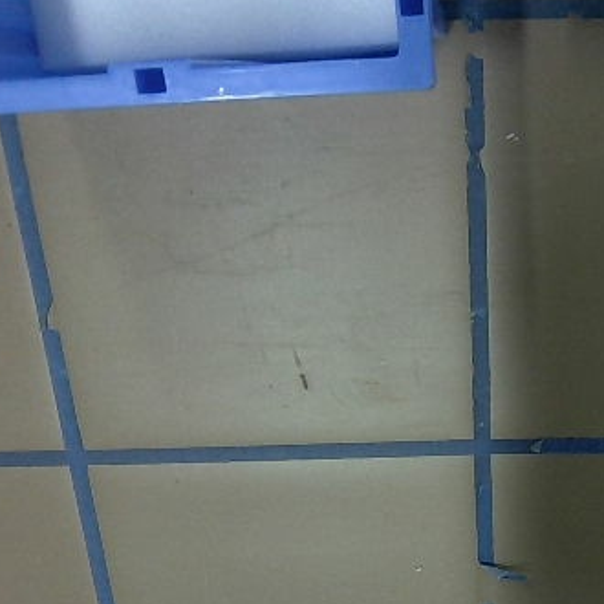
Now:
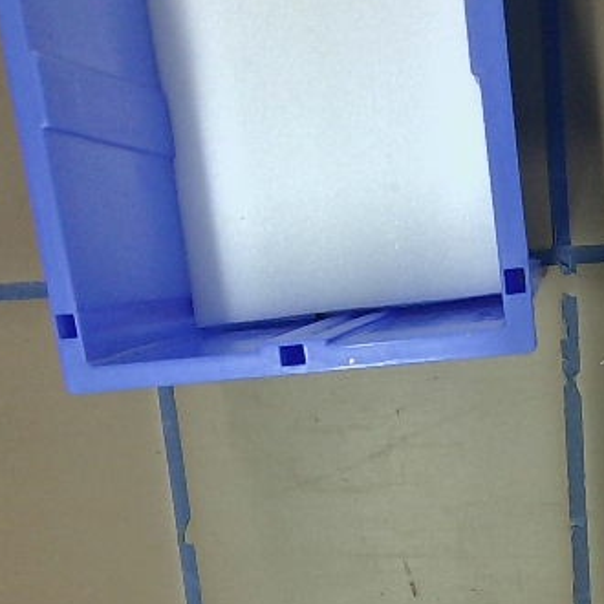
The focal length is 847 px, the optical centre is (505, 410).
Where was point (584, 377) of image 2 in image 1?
[489, 153]
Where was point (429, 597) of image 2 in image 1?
[321, 390]
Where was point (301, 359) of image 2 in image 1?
[161, 86]
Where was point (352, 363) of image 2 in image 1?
[222, 93]
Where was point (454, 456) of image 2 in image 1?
[347, 238]
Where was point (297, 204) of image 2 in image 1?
out of view
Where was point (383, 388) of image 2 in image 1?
[266, 158]
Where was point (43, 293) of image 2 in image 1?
out of view
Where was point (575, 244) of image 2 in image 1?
out of view
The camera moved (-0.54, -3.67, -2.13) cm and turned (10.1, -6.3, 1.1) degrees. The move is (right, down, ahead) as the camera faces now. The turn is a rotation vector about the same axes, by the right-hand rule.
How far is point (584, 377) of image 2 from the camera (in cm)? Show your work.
Same point in image 1: (489, 153)
Lens distortion: small
Corrected for the turn = (489, 153) rotated by (-10.1, 6.3, -1.1) degrees = (578, 308)
Disparity in y = 308 − 377 = -69 px
Pixels from centre = 308 − 410 = -102 px
Depth = (focal length × move down − pixels from centre × move ahead) ÷ disparity = (847 × (-3.67) − (-102) × (-2.13)) ÷ (-69) = (-3108.49 − 217.26) ÷ (-69) = -3325.75 ÷ (-69) = 48.2 cm
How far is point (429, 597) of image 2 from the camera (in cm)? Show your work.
Same point in image 1: (321, 390)
Lens distortion: small
Corrected for the turn = (321, 390) rotated by (-10.1, 6.3, -1.1) degrees = (416, 542)
Disparity in y = 542 − 597 = -55 px
Pixels from centre = 542 − 410 = 132 px
Depth = (focal length × move down − pixels from centre × move ahead) ÷ disparity = (847 × (-3.67) − 132 × (-2.13)) ÷ (-55) = (-3108.49 − (-281.16)) ÷ (-55) = -2827.33 ÷ (-55) = 51.4 cm
